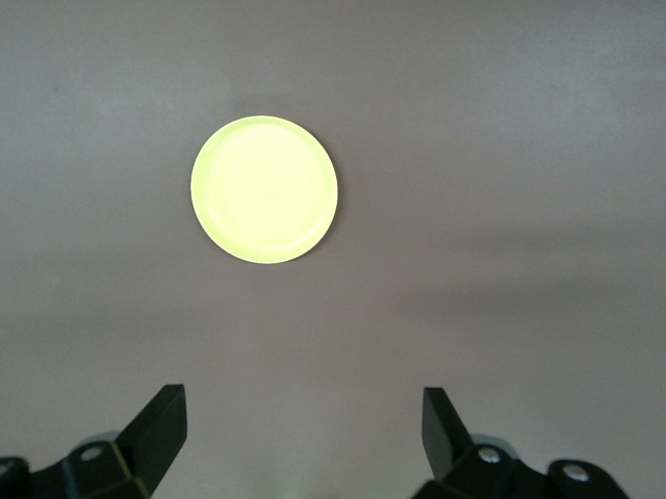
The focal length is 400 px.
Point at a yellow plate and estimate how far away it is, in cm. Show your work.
Position in the image: (264, 182)
Endpoints: (190, 190), (336, 190)
Size in the image = 336 - 190 = 146 px
Real size ≈ 18.4 cm
Distance from the camera = focal length · real size / size in the image = 400 · 18.4 / 146 = 50.4 cm
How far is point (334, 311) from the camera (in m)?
0.554
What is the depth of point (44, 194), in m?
0.524
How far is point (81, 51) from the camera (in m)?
0.484
